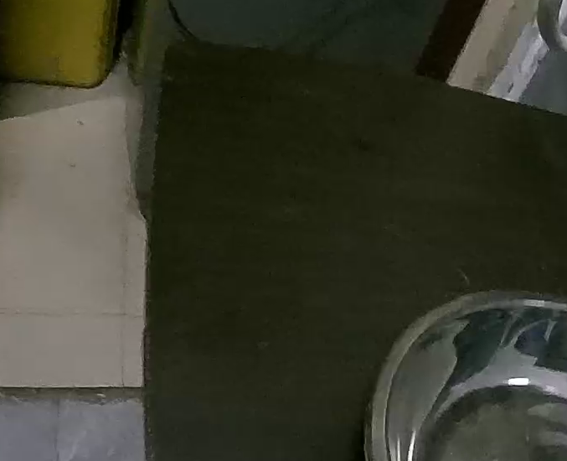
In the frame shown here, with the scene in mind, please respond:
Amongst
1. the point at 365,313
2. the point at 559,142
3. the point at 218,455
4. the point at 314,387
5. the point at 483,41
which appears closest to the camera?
the point at 218,455

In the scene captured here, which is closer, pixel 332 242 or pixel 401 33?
pixel 332 242

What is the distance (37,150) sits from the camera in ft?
4.520

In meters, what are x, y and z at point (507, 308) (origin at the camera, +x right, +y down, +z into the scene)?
(0.073, 0.025, 0.196)

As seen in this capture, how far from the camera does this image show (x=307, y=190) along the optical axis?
27.0 centimetres

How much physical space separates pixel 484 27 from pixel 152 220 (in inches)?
21.88

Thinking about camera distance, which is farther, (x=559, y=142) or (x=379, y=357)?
(x=559, y=142)

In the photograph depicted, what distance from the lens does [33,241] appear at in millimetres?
1192

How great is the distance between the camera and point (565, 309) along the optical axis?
0.198 meters

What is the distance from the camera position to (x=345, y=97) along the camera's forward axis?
334 mm

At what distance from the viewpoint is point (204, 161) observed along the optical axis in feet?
0.883

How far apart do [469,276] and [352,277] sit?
0.179 ft

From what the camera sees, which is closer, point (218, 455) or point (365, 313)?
point (218, 455)

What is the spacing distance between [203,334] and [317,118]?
146 millimetres

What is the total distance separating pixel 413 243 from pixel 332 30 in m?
0.814

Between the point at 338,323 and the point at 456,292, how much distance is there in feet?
0.188

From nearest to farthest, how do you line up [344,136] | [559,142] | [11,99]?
[344,136] → [559,142] → [11,99]

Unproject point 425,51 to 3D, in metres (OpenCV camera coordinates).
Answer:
(0.184, -0.248, 0.822)

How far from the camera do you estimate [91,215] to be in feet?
4.170

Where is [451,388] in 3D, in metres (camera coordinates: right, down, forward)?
(0.052, 0.049, 0.186)

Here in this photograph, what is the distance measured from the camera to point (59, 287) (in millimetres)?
1133

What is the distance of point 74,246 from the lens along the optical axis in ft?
3.961

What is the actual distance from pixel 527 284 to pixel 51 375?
36.18 inches
